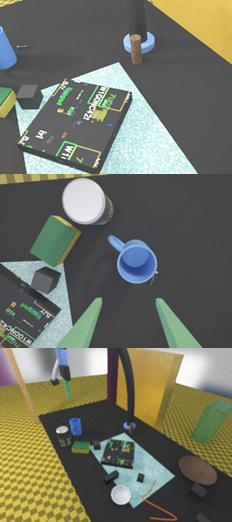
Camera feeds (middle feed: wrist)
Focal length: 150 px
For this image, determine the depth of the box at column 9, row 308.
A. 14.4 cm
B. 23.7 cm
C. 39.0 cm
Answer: C. 39.0 cm
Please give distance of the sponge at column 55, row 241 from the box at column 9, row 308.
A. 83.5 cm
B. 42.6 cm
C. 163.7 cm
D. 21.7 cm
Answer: D. 21.7 cm
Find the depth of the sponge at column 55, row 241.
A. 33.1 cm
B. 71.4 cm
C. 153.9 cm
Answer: A. 33.1 cm
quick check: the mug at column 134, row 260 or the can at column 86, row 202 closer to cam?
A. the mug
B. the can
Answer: B. the can
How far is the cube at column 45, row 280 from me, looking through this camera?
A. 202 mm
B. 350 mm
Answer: B. 350 mm
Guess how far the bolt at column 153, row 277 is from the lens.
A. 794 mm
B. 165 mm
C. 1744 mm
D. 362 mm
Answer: D. 362 mm
